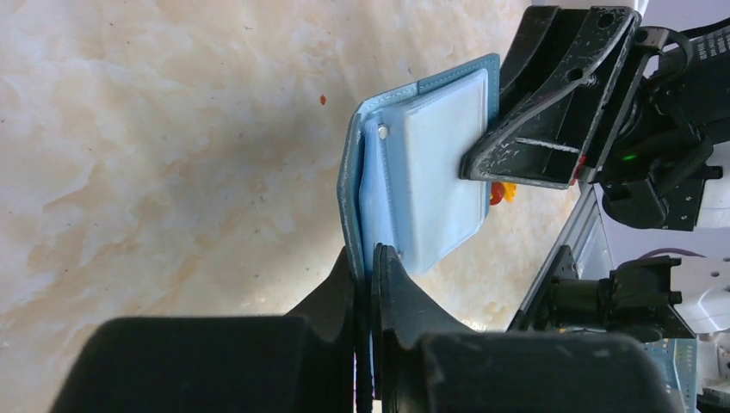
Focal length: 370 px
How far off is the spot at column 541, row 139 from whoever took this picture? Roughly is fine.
That's 21 cm.
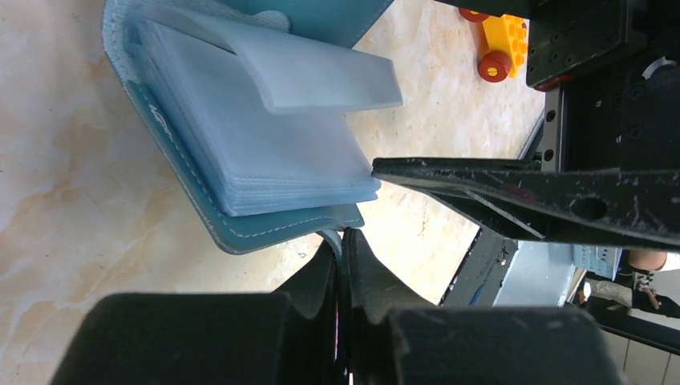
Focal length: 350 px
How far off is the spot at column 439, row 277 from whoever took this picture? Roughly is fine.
That's 33 cm.
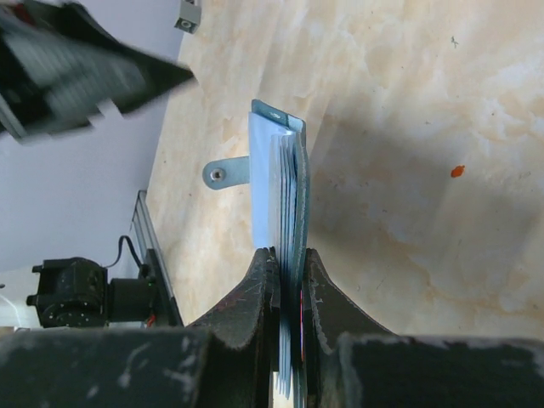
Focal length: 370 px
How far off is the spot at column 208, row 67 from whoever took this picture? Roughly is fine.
That's 50 cm.
